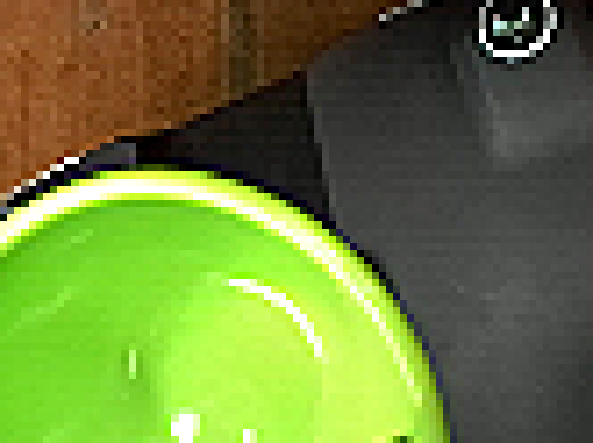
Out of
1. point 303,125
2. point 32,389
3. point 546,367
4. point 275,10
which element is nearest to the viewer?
point 32,389

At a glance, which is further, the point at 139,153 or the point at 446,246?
the point at 139,153

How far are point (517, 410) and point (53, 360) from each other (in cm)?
33.4

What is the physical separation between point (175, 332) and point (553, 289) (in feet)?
1.031

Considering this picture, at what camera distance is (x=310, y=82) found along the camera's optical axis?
526 mm

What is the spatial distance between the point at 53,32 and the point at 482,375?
90.4 cm

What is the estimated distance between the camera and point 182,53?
0.926 m

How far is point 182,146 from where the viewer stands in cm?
64.6

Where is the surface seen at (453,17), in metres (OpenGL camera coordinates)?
(0.117, 0.152, -0.469)

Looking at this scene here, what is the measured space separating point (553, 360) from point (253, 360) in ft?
0.992

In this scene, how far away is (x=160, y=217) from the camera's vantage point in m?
0.157

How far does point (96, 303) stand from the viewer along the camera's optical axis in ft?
0.534

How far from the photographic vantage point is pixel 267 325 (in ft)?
0.542

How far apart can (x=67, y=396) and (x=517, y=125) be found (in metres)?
0.362

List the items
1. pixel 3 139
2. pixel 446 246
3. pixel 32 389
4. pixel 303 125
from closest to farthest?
1. pixel 32 389
2. pixel 446 246
3. pixel 303 125
4. pixel 3 139

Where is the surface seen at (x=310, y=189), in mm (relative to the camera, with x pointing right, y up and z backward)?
(13, 28, -545)

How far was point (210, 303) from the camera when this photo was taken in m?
0.167

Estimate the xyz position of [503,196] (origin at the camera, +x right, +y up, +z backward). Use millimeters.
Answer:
(142, 17, -436)

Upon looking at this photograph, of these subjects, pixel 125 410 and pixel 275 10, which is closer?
pixel 125 410

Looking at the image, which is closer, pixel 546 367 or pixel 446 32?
pixel 546 367

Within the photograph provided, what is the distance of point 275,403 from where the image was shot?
164mm

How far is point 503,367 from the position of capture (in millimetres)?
421

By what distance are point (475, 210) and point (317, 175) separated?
14.9 cm
